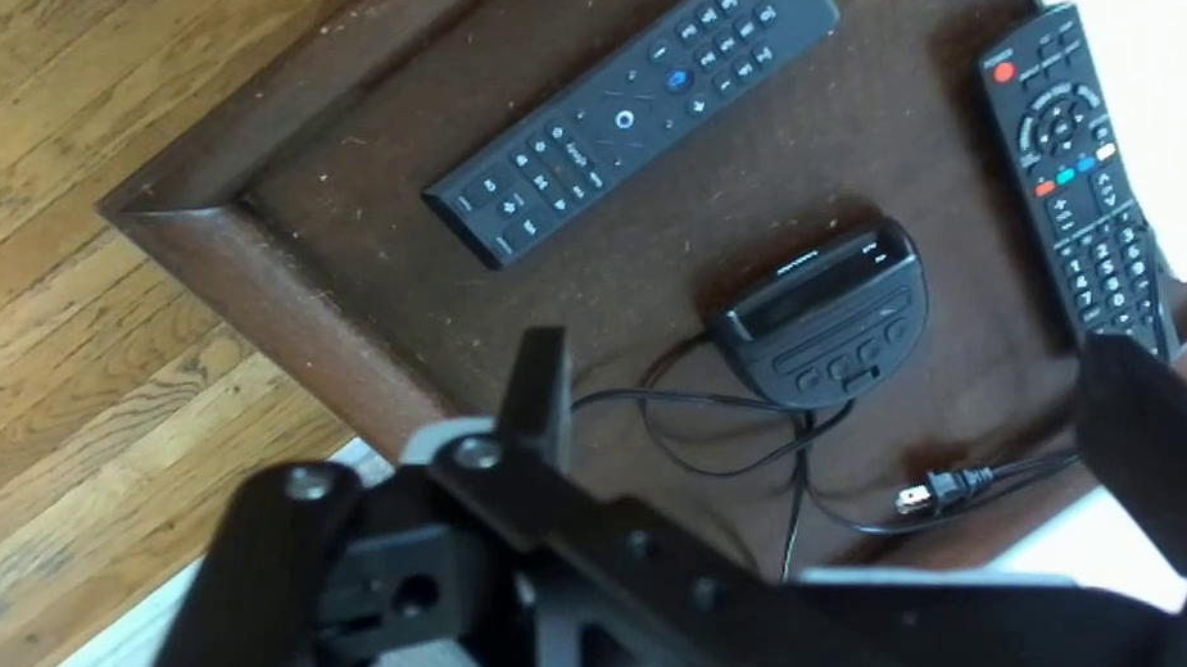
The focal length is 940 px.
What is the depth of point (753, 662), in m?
0.074
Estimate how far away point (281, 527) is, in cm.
9.9
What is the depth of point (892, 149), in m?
0.433
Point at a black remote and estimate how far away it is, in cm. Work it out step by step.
Position in the image: (756, 16)
Endpoints: (604, 61), (667, 148)
Span in the image = √((667 − 604)² + (148 − 61)²) = 107 px
Physical span ≈ 4.4 cm
Distance from the camera = focal length × physical span / span in the image = 940 × 4.4 / 107 = 38.7 cm
